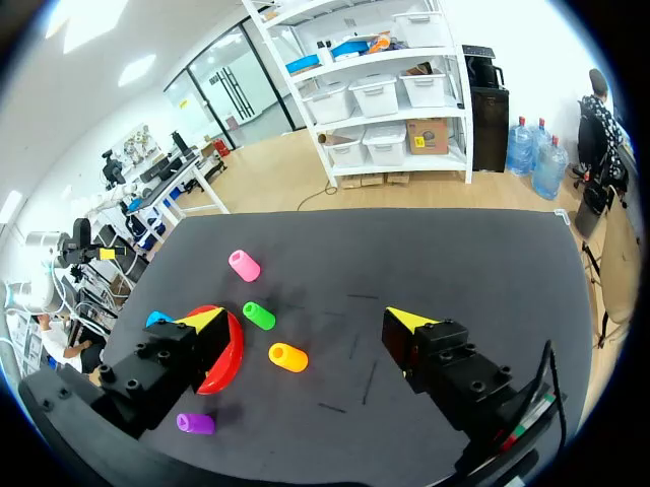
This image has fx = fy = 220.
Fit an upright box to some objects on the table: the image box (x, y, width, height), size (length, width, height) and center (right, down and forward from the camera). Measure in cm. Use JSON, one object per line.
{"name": "orange plastic cup", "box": [269, 343, 40, 29], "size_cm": [3.0, 3.0, 5.4], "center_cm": [-4.1, 14.8, 24.5]}
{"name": "green plastic cup", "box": [243, 301, 33, 30], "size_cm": [2.7, 2.6, 5.2], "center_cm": [-9.5, 11.2, 30.1]}

